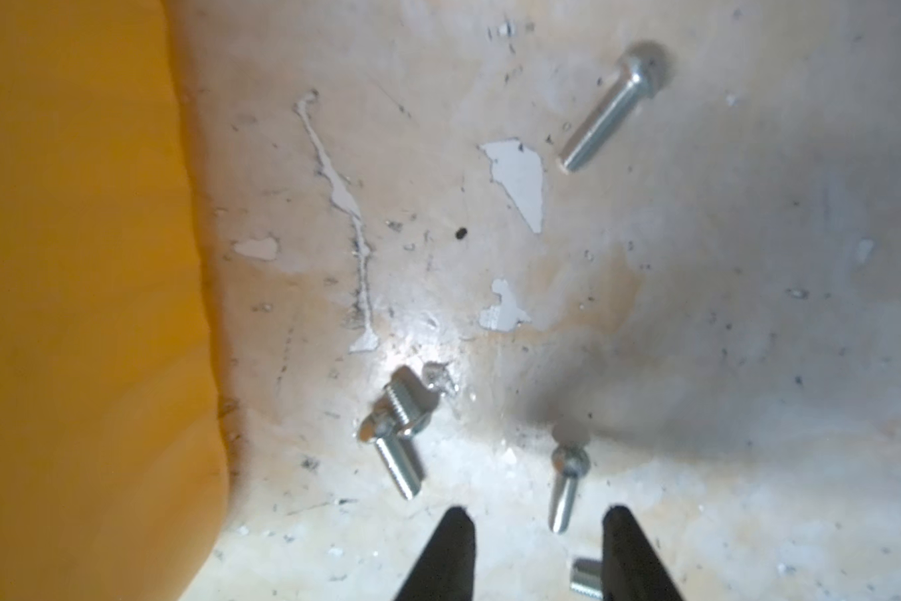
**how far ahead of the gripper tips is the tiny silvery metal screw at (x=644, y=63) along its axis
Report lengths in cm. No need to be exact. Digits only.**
4

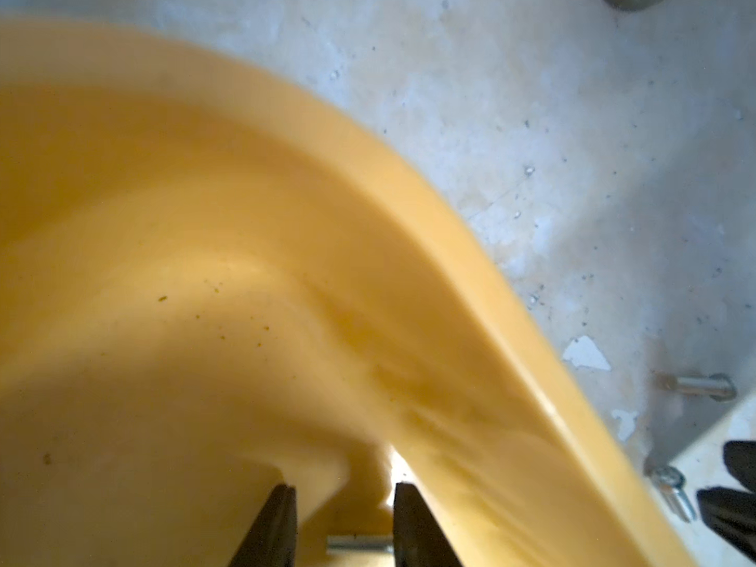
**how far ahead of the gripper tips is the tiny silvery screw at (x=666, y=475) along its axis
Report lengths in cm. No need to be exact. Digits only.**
2

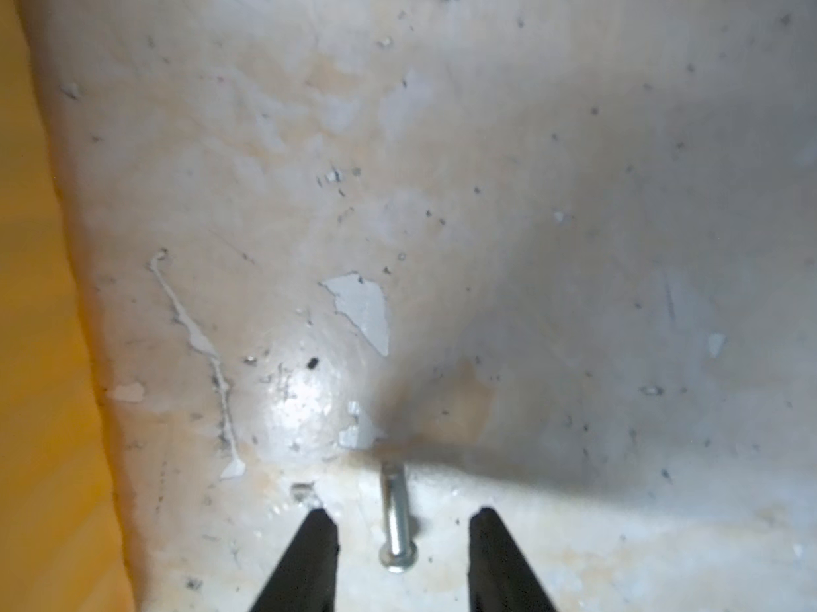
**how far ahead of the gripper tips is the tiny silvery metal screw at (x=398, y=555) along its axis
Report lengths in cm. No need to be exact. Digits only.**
1

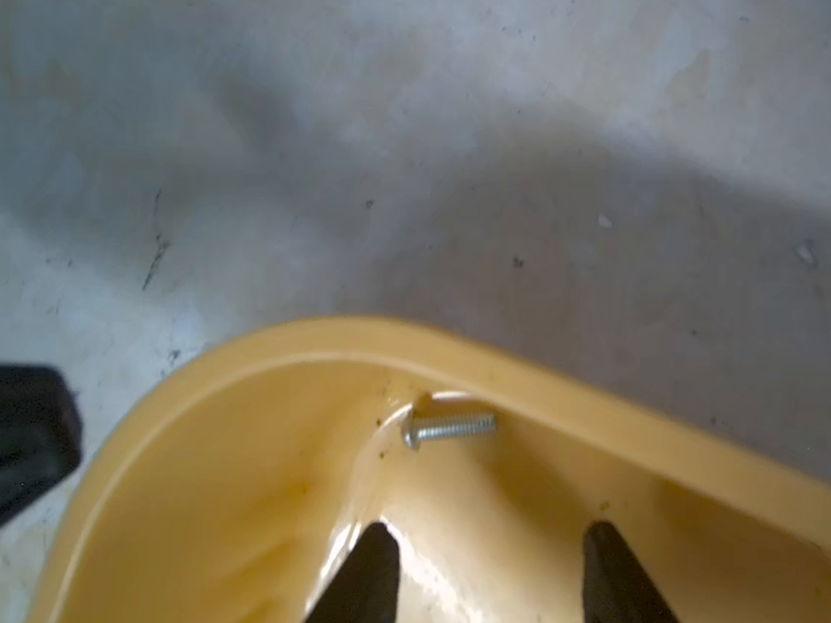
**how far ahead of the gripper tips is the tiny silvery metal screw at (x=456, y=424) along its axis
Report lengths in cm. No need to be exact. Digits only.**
3

